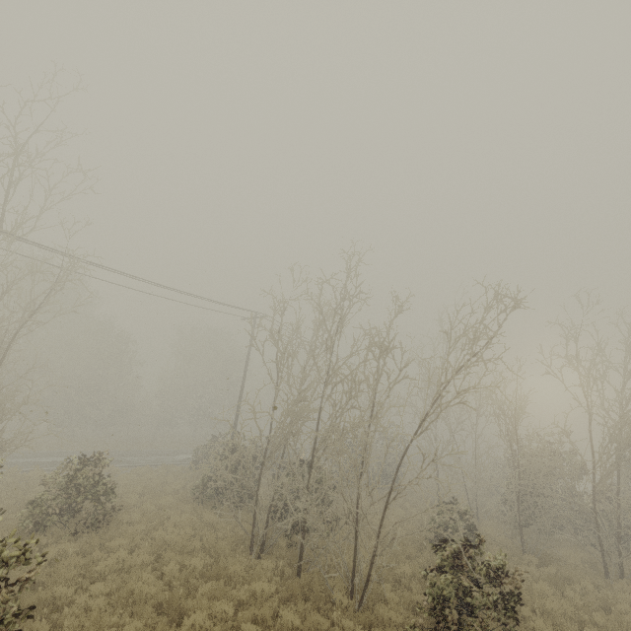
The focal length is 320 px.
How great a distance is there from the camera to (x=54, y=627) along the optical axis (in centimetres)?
715

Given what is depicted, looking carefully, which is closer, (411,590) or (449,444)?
(411,590)

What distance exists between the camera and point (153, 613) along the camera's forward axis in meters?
7.47

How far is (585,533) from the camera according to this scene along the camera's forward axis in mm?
18578

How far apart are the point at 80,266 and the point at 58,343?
90.3ft

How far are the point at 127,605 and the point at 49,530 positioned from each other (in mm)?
5538

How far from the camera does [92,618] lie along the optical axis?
6.66 meters

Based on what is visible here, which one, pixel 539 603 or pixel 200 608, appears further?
pixel 539 603

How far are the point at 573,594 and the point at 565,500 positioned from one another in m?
11.7

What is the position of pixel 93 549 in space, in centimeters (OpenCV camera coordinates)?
(-722, 761, 1025)

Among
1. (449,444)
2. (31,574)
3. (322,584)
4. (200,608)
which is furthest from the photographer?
(449,444)

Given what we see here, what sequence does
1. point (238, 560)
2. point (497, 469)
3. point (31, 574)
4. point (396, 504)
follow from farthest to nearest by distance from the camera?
1. point (497, 469)
2. point (396, 504)
3. point (238, 560)
4. point (31, 574)

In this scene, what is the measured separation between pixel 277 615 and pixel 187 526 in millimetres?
5509

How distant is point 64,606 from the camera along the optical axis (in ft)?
25.1

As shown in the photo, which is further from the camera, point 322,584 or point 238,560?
point 238,560

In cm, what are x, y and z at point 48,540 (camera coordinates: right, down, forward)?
(-881, 744, 1042)

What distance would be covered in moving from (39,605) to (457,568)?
9945mm

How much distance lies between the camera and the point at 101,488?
38.7 ft

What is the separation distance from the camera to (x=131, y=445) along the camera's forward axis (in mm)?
33125

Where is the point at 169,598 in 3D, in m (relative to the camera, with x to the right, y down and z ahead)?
(-3.90, 7.55, 8.40)

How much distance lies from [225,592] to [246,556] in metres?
2.71

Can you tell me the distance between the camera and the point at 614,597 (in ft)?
35.8
